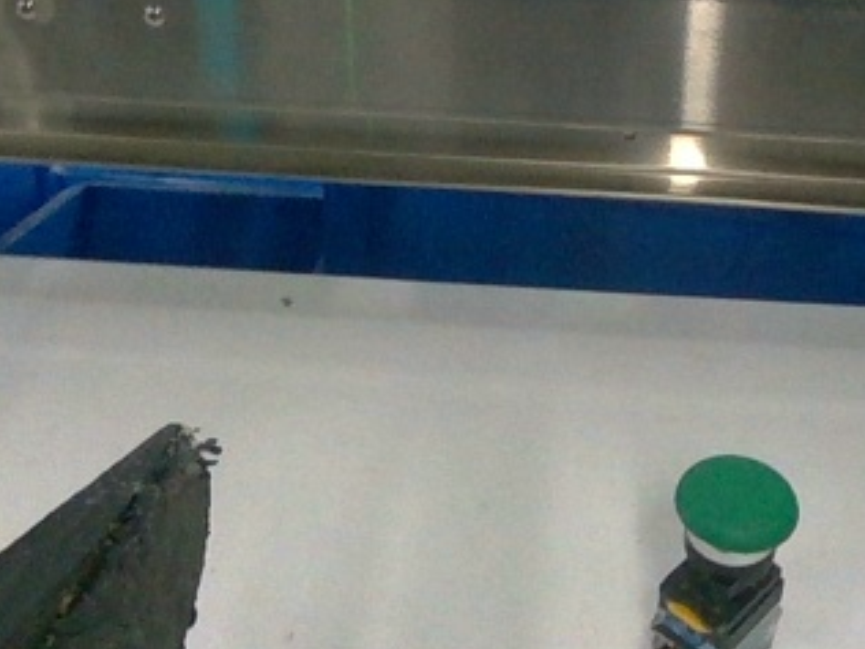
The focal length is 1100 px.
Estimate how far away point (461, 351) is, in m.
0.515
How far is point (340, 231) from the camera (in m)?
0.852
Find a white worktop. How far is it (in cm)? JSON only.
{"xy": [485, 472], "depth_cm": 45.0}
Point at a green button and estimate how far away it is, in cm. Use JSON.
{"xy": [726, 573], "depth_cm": 33.4}
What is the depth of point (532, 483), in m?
0.444
